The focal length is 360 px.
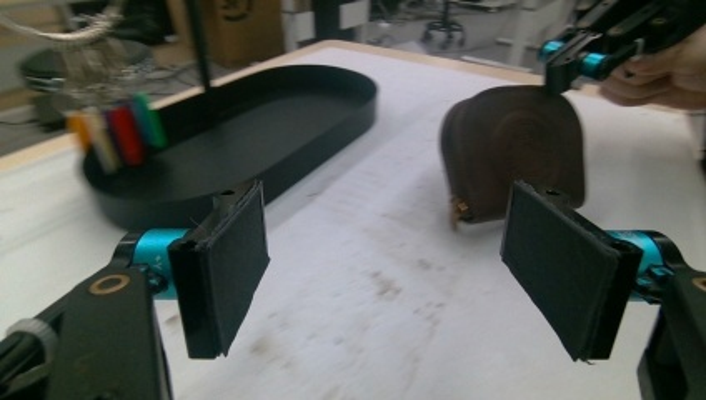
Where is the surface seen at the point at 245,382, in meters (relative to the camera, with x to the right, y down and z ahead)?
(-0.050, 0.084, 0.165)

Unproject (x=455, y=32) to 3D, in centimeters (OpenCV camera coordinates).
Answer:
(87.3, -143.3, 307.7)

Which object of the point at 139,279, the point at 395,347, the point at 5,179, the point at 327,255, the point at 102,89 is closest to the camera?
the point at 139,279

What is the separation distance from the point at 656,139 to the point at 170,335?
46.3 centimetres

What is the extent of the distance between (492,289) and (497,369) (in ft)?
0.16

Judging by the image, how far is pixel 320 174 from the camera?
304 millimetres

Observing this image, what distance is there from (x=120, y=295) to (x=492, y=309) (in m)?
0.18

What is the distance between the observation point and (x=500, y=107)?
228 millimetres

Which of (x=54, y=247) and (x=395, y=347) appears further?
(x=54, y=247)

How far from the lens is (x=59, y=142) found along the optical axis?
1.258 ft

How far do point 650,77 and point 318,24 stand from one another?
1.25 meters

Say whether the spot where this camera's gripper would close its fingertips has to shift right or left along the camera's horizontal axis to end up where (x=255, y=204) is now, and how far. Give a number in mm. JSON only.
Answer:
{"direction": "left", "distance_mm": 36}

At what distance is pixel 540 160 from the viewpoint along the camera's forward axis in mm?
234

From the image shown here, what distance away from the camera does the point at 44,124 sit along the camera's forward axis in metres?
1.68

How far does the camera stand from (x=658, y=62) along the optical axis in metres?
0.27

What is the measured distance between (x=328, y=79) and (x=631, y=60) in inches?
11.65

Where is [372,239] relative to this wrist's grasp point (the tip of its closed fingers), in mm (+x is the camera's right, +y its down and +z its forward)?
(3, 19, 129)

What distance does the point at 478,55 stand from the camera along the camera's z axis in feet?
9.00

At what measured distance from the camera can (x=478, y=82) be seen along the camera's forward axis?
19.33 inches

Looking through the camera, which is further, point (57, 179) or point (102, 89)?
point (57, 179)

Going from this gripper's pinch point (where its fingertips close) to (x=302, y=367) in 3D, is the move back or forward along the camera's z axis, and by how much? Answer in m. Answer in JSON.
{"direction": "forward", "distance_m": 0.058}

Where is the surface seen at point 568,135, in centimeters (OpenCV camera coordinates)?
(14.2, -4.2, 23.7)

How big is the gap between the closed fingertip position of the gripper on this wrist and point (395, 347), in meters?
0.10

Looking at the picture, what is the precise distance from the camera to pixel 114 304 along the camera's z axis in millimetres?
61

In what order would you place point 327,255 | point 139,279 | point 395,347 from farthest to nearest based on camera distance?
point 327,255 → point 395,347 → point 139,279

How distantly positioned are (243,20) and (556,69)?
2504 mm
